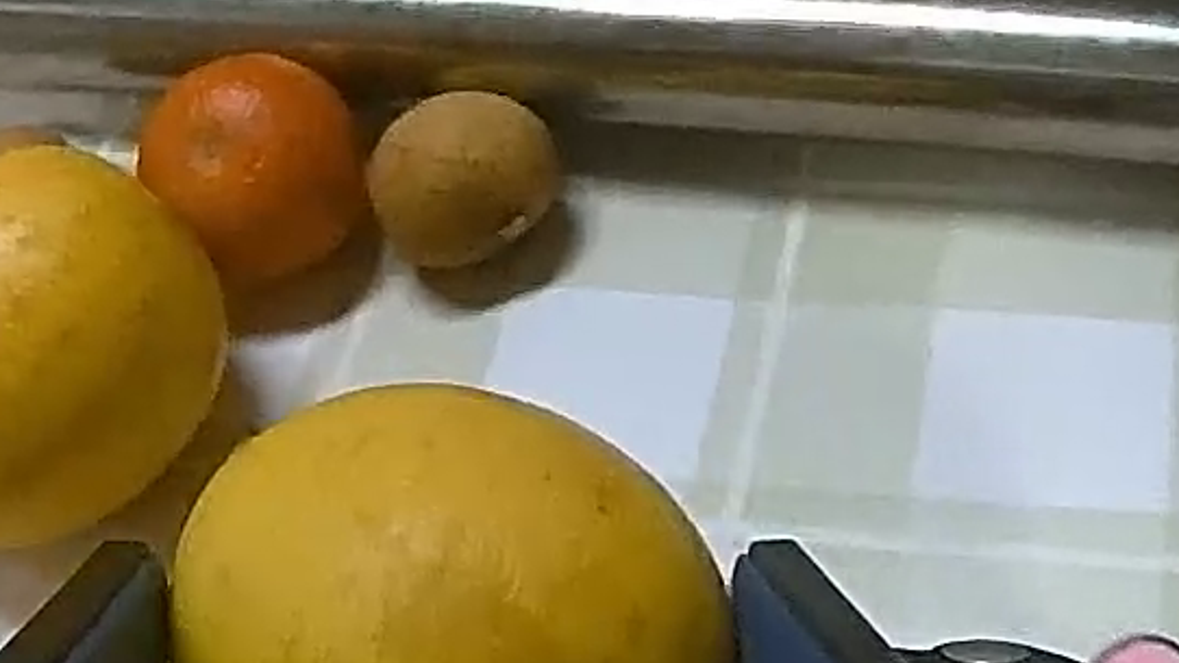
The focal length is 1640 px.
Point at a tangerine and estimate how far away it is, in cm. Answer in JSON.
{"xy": [249, 161], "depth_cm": 25.5}
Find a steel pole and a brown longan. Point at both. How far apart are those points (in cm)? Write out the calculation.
Steel pole: at (745, 20), depth ≈ 24.7 cm
Brown longan: at (462, 177), depth ≈ 25.1 cm
Gap in the image plane ≈ 5.0 cm
Depth gap = 25.1 - 24.7 = 0.4 cm
Straight-line distance = √(gap in the image plane² + depth gap²) = √(5.0² + 0.4²) = 5.0 cm
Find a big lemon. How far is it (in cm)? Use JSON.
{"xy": [455, 655], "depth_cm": 12.3}
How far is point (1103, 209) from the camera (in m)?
0.237
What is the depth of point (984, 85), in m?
0.232
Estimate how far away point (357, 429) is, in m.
0.138
